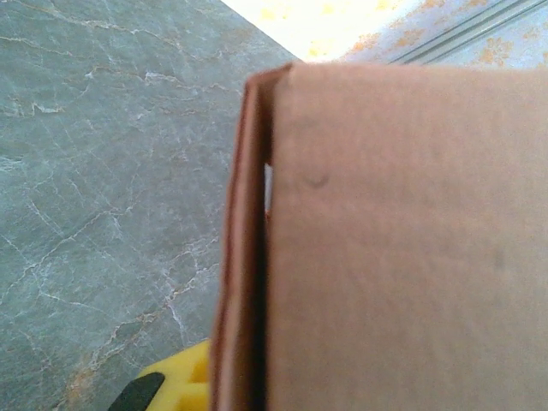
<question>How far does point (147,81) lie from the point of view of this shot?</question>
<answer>around 25.5 centimeters</answer>
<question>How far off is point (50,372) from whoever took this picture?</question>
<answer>around 14.6 centimeters</answer>
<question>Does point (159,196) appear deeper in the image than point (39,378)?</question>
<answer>yes</answer>
